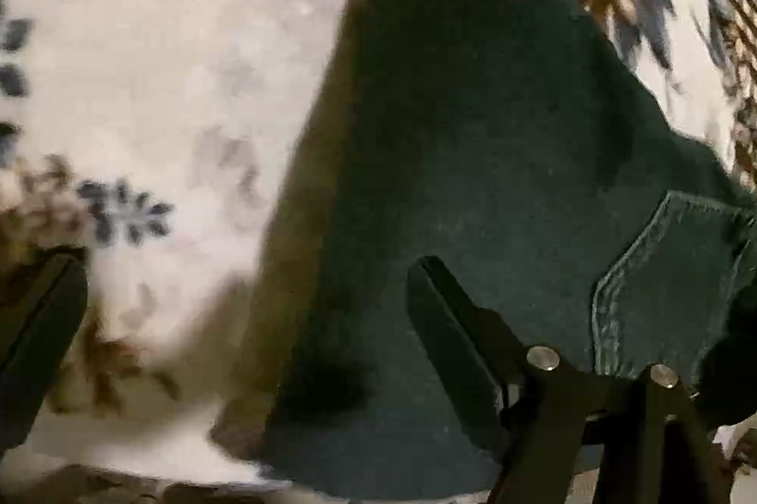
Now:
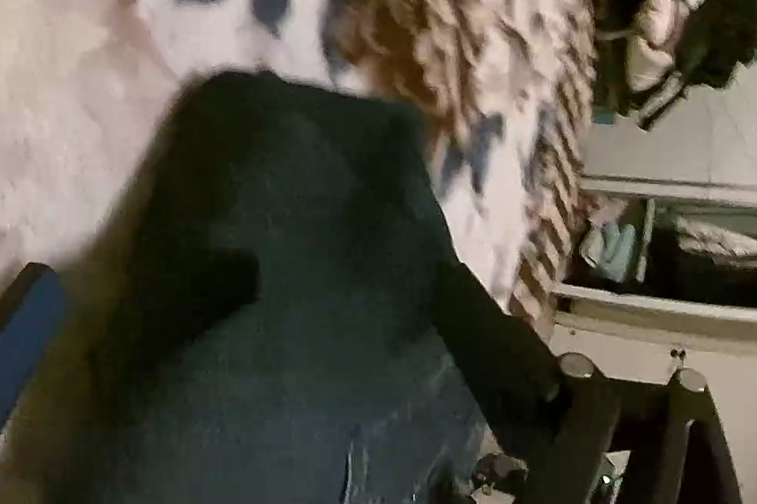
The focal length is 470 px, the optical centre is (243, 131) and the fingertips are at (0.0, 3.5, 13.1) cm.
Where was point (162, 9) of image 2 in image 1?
out of view
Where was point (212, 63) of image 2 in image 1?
out of view
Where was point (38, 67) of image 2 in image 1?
[239, 8]
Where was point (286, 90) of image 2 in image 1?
out of view
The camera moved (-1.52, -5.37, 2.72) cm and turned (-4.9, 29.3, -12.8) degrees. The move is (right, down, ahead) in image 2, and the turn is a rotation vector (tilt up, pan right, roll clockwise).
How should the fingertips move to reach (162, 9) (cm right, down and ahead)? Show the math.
Same point in image 1: out of view, so can't triangulate
Estimated depth: about 14.8 cm
Right of the camera: about -2.6 cm
Down from the camera: about -4.0 cm
From the fingertips = (right, down, depth) - fingertips = (-2.6, -4.0, 14.8) - (0.0, 3.5, 13.1) = (-2.6, -7.5, 1.7) cm
Would closing now pinch that exact spot? no
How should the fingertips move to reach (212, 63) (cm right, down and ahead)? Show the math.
Same point in image 1: out of view, so can't triangulate
Estimated depth: about 16.0 cm
Right of the camera = (x - centre x) * depth / focal length = (212 - 243) * 16.0 / 470 = -1.1 cm
Down from the camera = (y - centre y) * depth / focal length = (63 - 131) * 16.0 / 470 = -2.3 cm
From the fingertips = (right, down, depth) - fingertips = (-1.1, -2.3, 16.0) - (0.0, 3.5, 13.1) = (-1.1, -5.8, 2.9) cm
Would closing now pinch that exact spot? no
